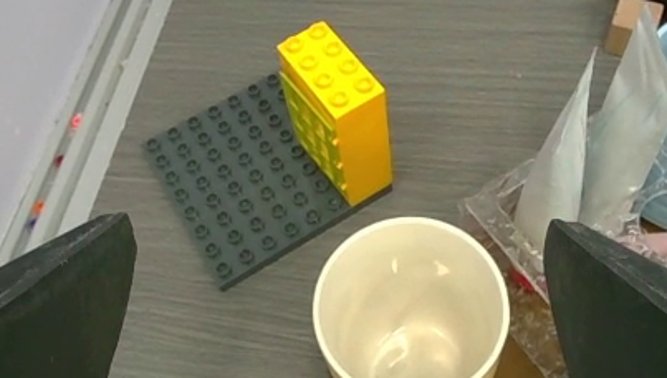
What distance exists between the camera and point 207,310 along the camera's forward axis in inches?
17.46

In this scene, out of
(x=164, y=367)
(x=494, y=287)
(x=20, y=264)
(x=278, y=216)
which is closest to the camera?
(x=20, y=264)

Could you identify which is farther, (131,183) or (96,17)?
(96,17)

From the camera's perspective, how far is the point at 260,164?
0.481m

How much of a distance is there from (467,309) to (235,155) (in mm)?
211

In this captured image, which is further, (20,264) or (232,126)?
(232,126)

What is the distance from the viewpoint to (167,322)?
17.42 inches

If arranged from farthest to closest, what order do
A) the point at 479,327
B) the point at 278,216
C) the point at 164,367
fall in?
the point at 278,216 → the point at 164,367 → the point at 479,327

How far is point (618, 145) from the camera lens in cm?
31.2

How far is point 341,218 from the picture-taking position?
46.1 centimetres

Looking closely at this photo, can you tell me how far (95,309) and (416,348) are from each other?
0.900 feet

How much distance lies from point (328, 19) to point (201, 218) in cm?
19.2

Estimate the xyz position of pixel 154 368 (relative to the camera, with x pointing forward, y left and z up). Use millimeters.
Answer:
(430, 105, -105)

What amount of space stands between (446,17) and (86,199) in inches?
11.58

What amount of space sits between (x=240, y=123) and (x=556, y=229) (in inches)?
14.89

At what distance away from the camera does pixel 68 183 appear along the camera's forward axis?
0.524m

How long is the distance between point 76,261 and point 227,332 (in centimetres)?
32.2

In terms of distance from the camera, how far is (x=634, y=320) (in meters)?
0.104

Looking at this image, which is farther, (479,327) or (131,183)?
(131,183)

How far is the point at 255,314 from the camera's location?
43.8cm

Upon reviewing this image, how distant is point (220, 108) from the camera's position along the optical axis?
50.9cm

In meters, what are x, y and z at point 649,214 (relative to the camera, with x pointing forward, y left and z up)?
(0.355, -0.158, -0.013)

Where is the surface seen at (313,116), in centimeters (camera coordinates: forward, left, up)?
(41.1, 1.1, 4.2)
